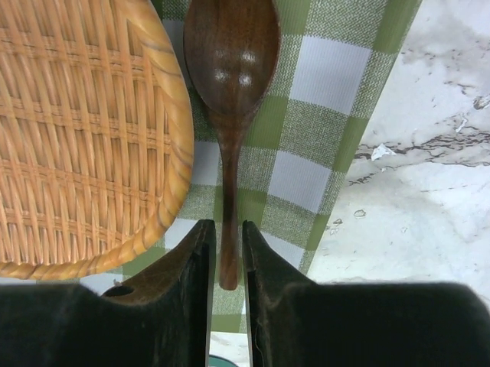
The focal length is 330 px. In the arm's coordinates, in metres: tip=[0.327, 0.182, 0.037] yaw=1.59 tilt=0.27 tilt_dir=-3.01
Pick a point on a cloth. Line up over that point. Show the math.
Cloth: pixel (342, 37)
Going straight down, the gripper lands at: (229, 213)
Offset right in the picture ≈ 0.041 m
Offset up in the picture ≈ 0.077 m
Picture right, in the arm's axes = (cos(yaw), sin(yaw)) = (cos(1.59), sin(1.59)) = (-0.019, 1.000)
Picture up, in the arm's axes = (-sin(yaw), cos(yaw)) = (-1.000, -0.019)
Move = offset right * picture right + offset up * picture up = 0.041 * (-0.019, 1.000) + 0.077 * (-1.000, -0.019) = (-0.078, 0.040) m
Goal = tip + move = (0.327, 0.182) + (-0.078, 0.040) = (0.249, 0.222) m
Length of the move = sqrt((-0.078)^2 + 0.040^2) = 0.088 m
Lined up before the move (within 0.02 m)? 0.088 >= 0.02, so no
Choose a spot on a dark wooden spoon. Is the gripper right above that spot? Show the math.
Dark wooden spoon: pixel (232, 30)
Going straight down, the gripper lands at: (229, 213)
Offset right in the picture ≈ 0.004 m
Offset up in the picture ≈ 0.081 m
Picture right, in the arm's axes = (cos(yaw), sin(yaw)) = (cos(1.59), sin(1.59)) = (-0.019, 1.000)
Picture up, in the arm's axes = (-sin(yaw), cos(yaw)) = (-1.000, -0.019)
Move = offset right * picture right + offset up * picture up = 0.004 * (-0.019, 1.000) + 0.081 * (-1.000, -0.019) = (-0.081, 0.002) m
Goal = tip + move = (0.327, 0.182) + (-0.081, 0.002) = (0.246, 0.184) m
Length of the move = sqrt((-0.081)^2 + 0.002^2) = 0.081 m
Lined up (within 0.02 m)? 0.081 >= 0.02, so no
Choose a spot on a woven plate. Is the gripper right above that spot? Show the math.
Woven plate: pixel (54, 121)
Going straight down, the gripper lands at: (229, 213)
Offset right in the picture ≈ -0.068 m
Offset up in the picture ≈ 0.047 m
Picture right, in the arm's axes = (cos(yaw), sin(yaw)) = (cos(1.59), sin(1.59)) = (-0.019, 1.000)
Picture up, in the arm's axes = (-sin(yaw), cos(yaw)) = (-1.000, -0.019)
Move = offset right * picture right + offset up * picture up = -0.068 * (-0.019, 1.000) + 0.047 * (-1.000, -0.019) = (-0.046, -0.069) m
Goal = tip + move = (0.327, 0.182) + (-0.046, -0.069) = (0.281, 0.113) m
Length of the move = sqrt((-0.046)^2 + (-0.069)^2) = 0.083 m
Lined up (within 0.02 m)? 0.083 >= 0.02, so no
